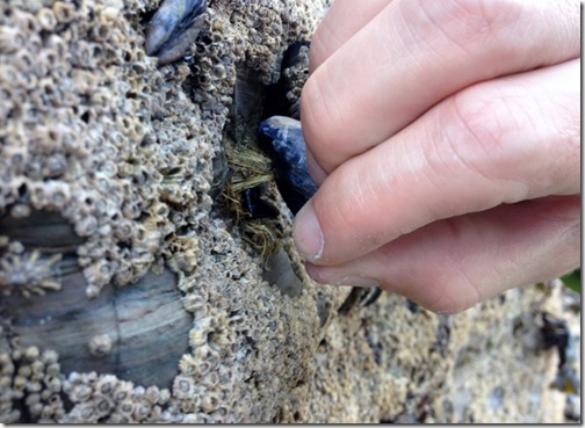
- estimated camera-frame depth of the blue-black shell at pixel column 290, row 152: 193 mm
